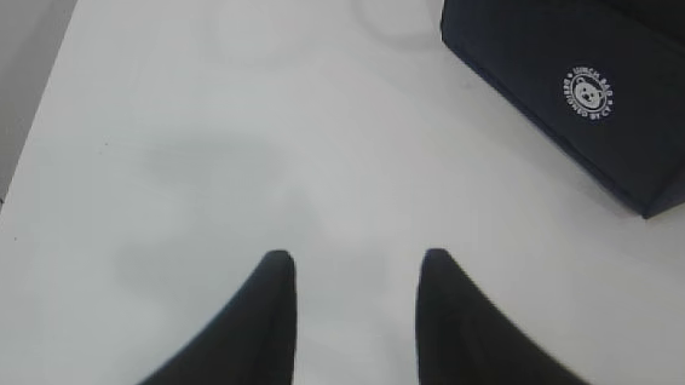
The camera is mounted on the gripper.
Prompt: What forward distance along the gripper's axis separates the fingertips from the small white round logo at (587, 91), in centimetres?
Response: 24.5

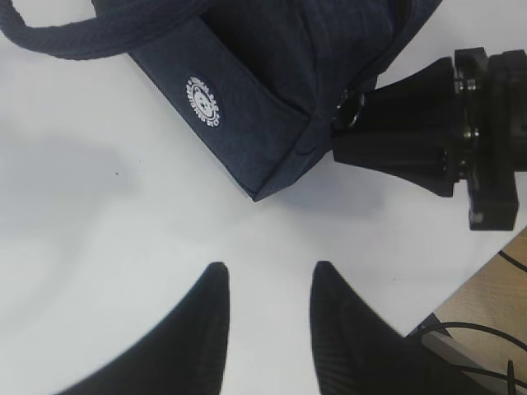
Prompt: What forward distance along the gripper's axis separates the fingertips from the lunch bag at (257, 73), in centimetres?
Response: 10.2

